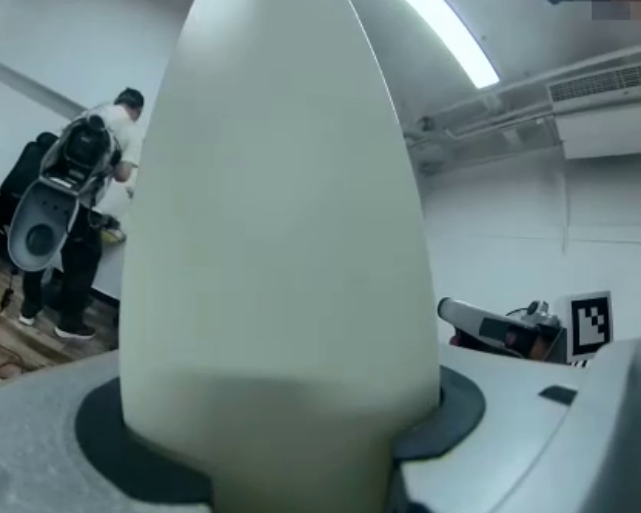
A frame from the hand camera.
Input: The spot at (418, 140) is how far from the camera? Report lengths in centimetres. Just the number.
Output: 260
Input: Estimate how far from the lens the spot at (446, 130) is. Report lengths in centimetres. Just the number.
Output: 225
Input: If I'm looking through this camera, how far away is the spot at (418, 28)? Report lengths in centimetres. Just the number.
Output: 142
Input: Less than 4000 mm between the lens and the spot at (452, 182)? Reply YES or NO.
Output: YES.
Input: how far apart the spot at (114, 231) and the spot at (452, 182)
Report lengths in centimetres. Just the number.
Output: 359
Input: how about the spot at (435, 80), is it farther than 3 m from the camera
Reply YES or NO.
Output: NO.
